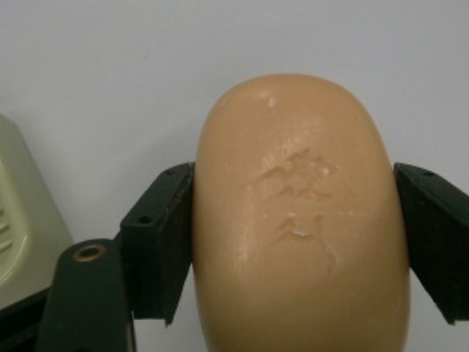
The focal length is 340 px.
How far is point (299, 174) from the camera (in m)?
0.081
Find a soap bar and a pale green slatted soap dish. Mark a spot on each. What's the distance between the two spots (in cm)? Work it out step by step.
Soap bar: pixel (299, 249), depth ≈ 7.4 cm
Pale green slatted soap dish: pixel (2, 239), depth ≈ 15.4 cm
Offset in the image plane ≈ 13.0 cm
Depth offset = 15.4 − 7.4 = 8.0 cm
Distance = √(offset in the image plane² + depth offset²) = √(13.0² + 8.0²) = 15.3 cm
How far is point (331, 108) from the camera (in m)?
0.089
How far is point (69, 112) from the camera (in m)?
0.202
